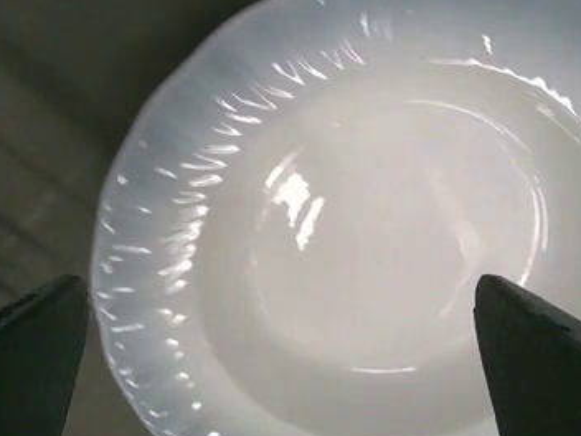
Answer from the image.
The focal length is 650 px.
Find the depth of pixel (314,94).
around 0.196 meters
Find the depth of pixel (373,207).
around 0.236 meters
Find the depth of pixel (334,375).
around 0.258 meters
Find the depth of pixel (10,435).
around 0.109 meters
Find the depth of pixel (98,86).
around 0.213 meters
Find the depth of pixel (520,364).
around 0.120 meters
